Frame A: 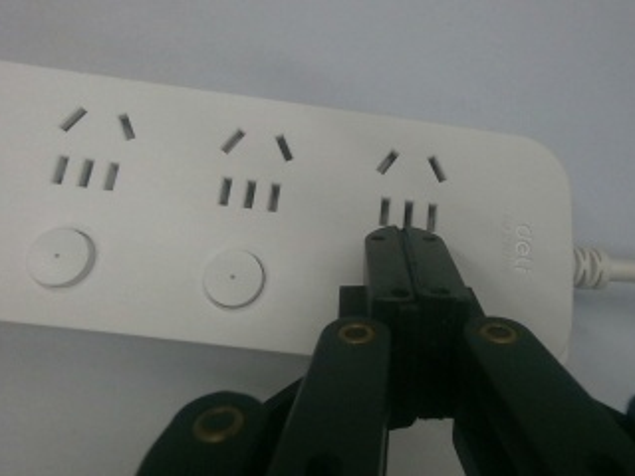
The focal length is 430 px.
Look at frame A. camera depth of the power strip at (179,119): 11.7 cm
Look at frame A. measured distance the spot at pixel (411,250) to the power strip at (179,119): 7.3 cm
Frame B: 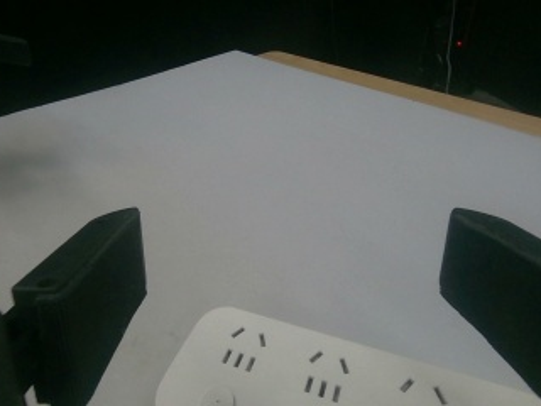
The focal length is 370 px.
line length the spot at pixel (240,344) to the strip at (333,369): 4.7 cm
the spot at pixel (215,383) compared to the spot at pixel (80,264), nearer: the spot at pixel (80,264)
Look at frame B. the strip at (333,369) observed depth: 17.5 cm
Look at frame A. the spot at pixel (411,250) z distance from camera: 8.5 cm
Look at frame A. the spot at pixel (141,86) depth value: 11.9 cm
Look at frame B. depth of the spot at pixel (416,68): 210.9 cm
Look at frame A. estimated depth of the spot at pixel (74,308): 10.6 cm
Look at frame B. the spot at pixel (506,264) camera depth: 8.0 cm
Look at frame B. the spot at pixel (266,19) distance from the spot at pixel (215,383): 143.6 cm
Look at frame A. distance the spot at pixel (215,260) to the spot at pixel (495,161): 7.9 cm
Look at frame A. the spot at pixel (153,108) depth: 11.8 cm
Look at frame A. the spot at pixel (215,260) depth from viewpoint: 10.8 cm
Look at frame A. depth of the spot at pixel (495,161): 11.6 cm
